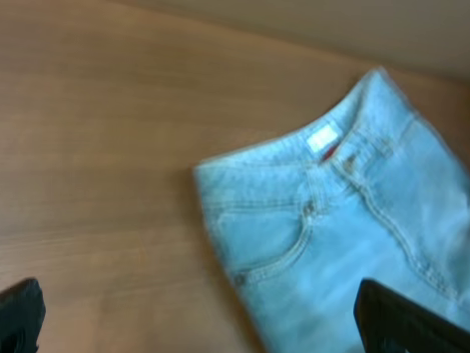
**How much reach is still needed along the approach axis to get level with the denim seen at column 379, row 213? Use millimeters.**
229mm

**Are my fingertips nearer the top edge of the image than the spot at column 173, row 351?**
yes

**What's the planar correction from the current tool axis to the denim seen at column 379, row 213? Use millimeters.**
193mm right; 114mm down

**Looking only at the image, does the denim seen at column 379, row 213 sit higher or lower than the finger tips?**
higher

